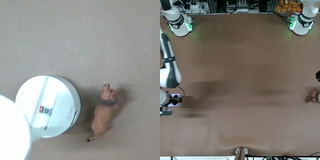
The lion statue at [105, 114] sits 18 in from the camera.
The estimated depth of point [111, 46] from the camera is 20 in.
Point [130, 22] appears at a camera distance of 20 in.
The Euclidean distance from point [111, 46] to the lion statue at [105, 114] measures 5 in.
